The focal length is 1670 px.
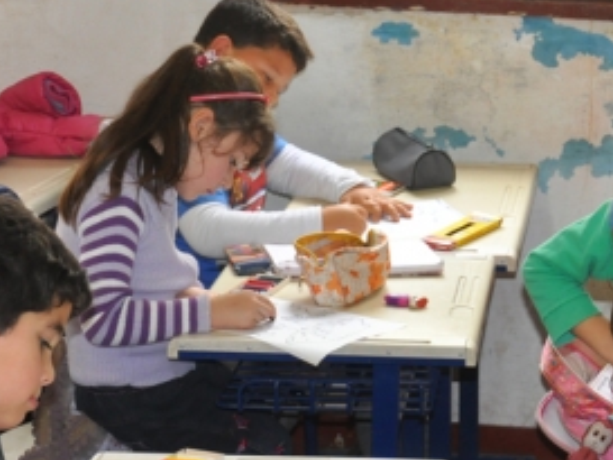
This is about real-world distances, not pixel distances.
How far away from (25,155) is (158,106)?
1.24 meters

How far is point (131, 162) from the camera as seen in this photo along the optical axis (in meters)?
2.92

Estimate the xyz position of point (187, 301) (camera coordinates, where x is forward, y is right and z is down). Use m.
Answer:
(2.77, -0.19, 0.12)

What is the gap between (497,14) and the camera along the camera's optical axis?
412cm

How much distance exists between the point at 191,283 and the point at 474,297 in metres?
0.52

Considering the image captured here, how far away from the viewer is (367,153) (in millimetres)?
4242

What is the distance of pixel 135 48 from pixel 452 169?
3.06 ft

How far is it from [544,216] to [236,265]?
126cm

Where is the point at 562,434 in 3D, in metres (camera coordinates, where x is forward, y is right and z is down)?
(2.73, 0.42, 0.34)

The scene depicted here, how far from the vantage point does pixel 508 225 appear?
11.4 feet

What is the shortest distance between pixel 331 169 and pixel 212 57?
781mm

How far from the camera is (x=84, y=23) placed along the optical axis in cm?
427

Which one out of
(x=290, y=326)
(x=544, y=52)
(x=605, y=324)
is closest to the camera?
(x=605, y=324)

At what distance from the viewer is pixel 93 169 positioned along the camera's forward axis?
9.53 ft

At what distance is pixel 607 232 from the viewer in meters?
2.32

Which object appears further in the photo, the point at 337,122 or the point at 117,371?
the point at 337,122

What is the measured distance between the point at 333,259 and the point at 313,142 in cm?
142

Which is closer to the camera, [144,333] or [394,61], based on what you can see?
[144,333]

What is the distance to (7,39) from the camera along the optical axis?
4332mm

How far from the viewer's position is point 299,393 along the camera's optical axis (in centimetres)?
298

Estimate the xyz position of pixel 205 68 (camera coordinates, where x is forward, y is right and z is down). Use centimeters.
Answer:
(295, -17, -28)

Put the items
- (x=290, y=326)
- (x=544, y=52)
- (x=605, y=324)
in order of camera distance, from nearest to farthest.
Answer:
(x=605, y=324) → (x=290, y=326) → (x=544, y=52)

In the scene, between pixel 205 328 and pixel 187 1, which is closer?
pixel 205 328
